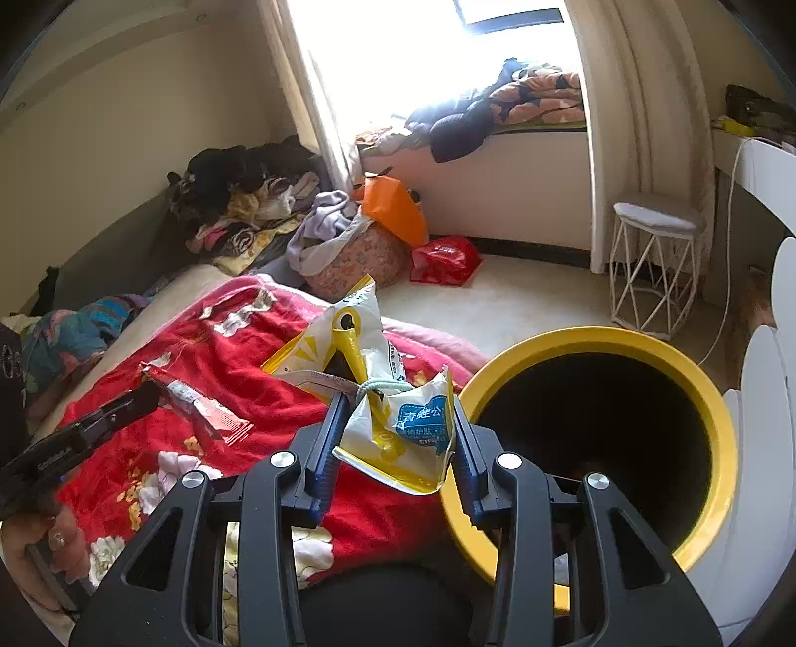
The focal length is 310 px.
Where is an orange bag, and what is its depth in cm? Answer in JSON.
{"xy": [388, 203], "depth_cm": 142.3}
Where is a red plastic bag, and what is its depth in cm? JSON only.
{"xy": [443, 261], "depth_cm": 144.5}
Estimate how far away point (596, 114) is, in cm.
63.5
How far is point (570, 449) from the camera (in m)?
0.315
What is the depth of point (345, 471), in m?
0.243
